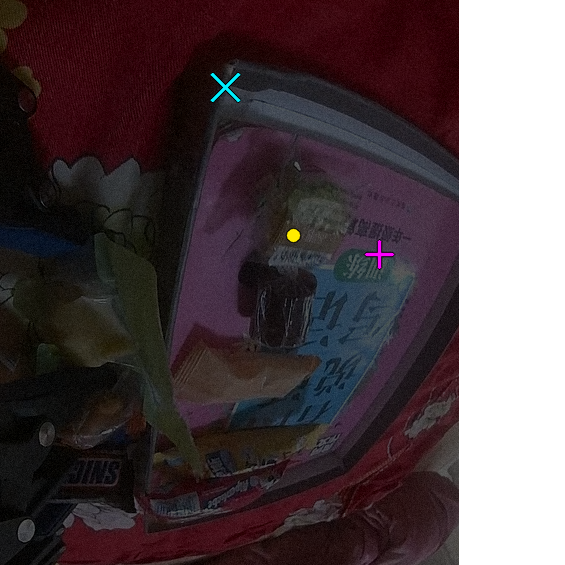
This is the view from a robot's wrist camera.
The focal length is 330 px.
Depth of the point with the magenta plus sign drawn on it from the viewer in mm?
168

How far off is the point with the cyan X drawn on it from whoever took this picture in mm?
70

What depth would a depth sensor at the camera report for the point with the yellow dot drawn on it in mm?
107

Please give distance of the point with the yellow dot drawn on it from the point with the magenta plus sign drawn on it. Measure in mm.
87

